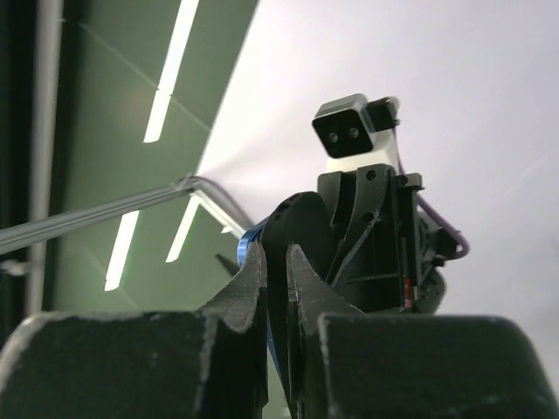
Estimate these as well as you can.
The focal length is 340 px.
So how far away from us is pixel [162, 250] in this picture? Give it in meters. 1.538 meters
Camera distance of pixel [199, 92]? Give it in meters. 1.092 meters
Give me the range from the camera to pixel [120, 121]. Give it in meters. 1.363 meters
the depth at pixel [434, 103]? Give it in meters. 0.571 meters
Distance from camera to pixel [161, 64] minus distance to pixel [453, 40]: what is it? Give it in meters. 0.619 meters
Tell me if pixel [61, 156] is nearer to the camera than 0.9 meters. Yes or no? No
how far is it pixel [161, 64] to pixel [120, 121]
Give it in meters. 0.350 meters
